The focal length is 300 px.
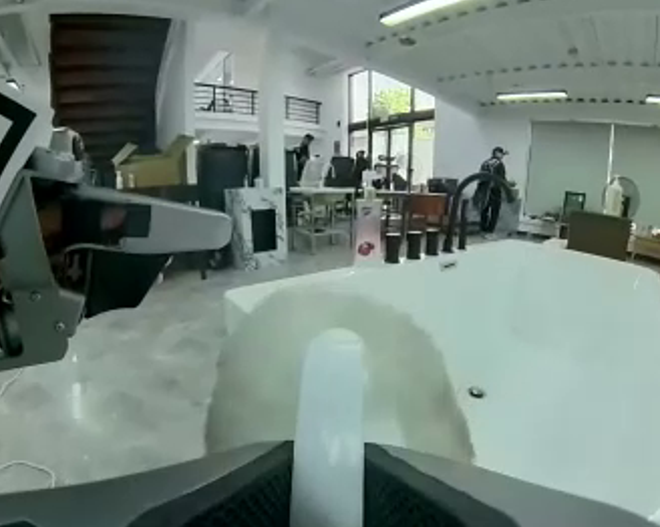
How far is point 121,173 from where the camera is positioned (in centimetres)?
239.9

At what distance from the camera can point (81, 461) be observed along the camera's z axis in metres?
0.678

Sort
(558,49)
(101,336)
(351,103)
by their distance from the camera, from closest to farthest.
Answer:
(101,336), (558,49), (351,103)

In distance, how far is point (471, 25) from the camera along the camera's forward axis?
2.770 m

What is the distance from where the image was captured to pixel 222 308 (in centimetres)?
199.7

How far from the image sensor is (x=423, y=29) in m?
3.206

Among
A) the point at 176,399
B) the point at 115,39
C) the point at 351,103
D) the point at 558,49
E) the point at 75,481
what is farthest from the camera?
the point at 351,103

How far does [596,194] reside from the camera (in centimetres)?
466.9

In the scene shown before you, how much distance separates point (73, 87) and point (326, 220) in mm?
3757

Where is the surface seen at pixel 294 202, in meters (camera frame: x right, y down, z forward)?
(-0.476, -0.837, 4.066)

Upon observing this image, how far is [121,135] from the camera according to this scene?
367.4 centimetres

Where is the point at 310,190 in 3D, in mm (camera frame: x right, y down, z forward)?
(-229, -887, 3605)

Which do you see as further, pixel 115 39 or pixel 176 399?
pixel 115 39

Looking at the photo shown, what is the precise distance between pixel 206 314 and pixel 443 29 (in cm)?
397.1

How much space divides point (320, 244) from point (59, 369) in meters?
3.477

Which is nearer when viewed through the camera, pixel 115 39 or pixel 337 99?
pixel 115 39

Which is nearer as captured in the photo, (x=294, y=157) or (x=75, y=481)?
(x=75, y=481)

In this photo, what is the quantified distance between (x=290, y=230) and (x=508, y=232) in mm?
4806

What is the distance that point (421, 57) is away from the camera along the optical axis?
402.7cm

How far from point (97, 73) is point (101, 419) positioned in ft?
12.866

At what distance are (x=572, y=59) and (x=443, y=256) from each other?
4666 millimetres

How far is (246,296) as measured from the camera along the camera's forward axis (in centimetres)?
60.3

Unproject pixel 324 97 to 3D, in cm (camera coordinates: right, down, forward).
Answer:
(-11.2, -386.4, 663.2)
